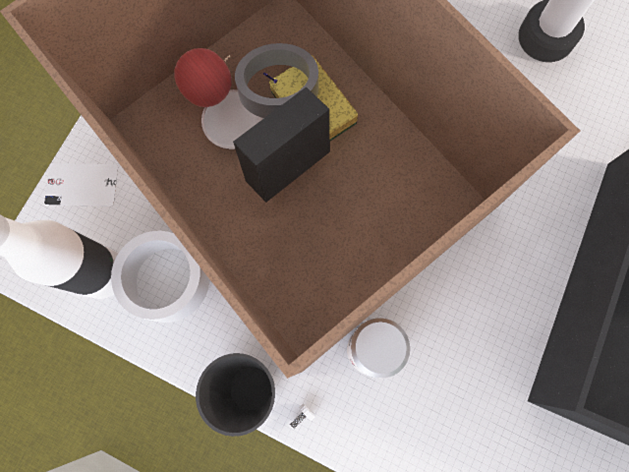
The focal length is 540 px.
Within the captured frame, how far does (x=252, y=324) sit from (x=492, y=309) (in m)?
0.330

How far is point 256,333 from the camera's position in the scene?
0.401 meters

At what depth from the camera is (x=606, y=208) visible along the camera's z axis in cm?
59.6

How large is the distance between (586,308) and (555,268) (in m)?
0.090

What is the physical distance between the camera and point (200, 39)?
2.216 feet

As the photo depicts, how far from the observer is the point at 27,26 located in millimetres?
492

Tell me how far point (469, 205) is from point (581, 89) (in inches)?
8.28

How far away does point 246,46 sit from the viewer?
2.290ft

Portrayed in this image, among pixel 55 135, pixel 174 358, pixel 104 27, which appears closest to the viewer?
pixel 104 27

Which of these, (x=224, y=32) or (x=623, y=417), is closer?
(x=623, y=417)

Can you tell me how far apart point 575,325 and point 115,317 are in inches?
19.82

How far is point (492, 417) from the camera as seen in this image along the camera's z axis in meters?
0.591

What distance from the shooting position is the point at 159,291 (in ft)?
2.078

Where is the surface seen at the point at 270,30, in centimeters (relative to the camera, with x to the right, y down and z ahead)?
(-5.7, -26.6, 70.2)

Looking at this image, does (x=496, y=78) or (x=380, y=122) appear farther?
(x=380, y=122)

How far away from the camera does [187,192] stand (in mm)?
656

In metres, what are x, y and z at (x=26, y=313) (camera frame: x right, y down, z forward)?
(-0.783, 0.209, 1.466)
